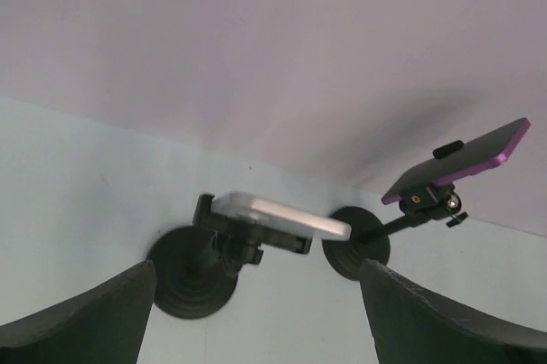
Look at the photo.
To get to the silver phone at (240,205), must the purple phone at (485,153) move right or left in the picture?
left
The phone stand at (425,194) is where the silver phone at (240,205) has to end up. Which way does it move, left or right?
right
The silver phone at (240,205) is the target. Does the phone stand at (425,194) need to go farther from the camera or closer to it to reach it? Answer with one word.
closer
